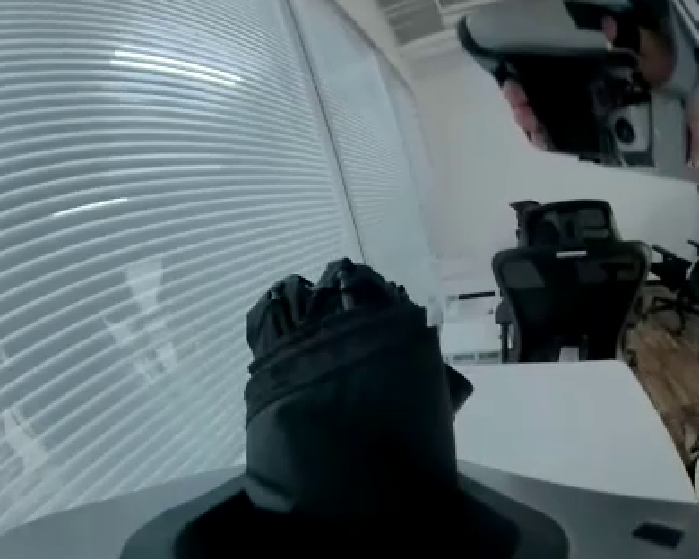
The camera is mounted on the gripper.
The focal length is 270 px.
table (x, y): (565, 421)
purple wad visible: false
